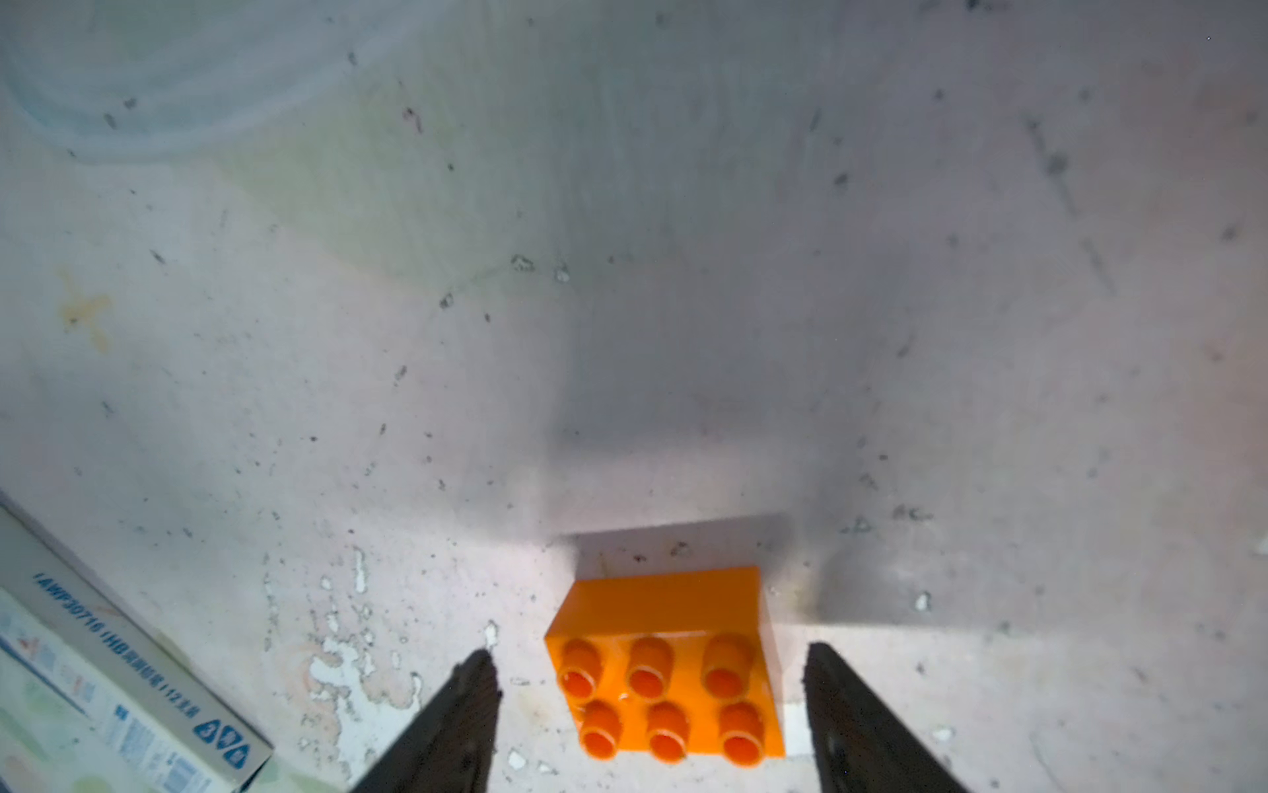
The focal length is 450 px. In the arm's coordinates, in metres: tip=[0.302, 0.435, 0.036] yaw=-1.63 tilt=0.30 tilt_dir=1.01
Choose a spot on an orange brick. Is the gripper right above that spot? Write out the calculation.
Orange brick: at (666, 687)
Spot straight below the gripper: (643, 664)
Offset right in the picture ~ 0.007 m
Offset up in the picture ~ 0.003 m
Picture right, in the arm's axes = (cos(yaw), sin(yaw)) = (cos(-1.63), sin(-1.63)) = (-0.059, -0.998)
Picture up, in the arm's axes = (-sin(yaw), cos(yaw)) = (0.998, -0.059)
Move = offset right * picture right + offset up * picture up = 0.007 * (-0.059, -0.998) + 0.003 * (0.998, -0.059) = (0.003, -0.007) m
Goal = tip + move = (0.302, 0.435) + (0.003, -0.007) = (0.305, 0.428) m
Length of the move = sqrt(0.003**2 + (-0.007)**2) = 0.008 m
Lined up (within 0.02 m)? 0.008 < 0.02, so yes
